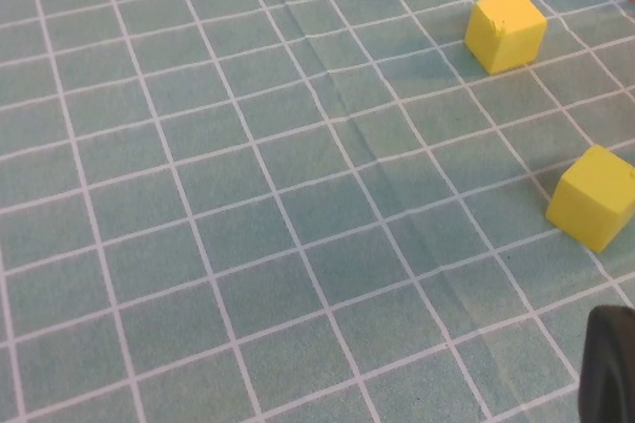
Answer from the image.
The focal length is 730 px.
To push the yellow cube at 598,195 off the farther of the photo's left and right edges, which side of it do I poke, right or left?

right

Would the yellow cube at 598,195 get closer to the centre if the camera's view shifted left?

no

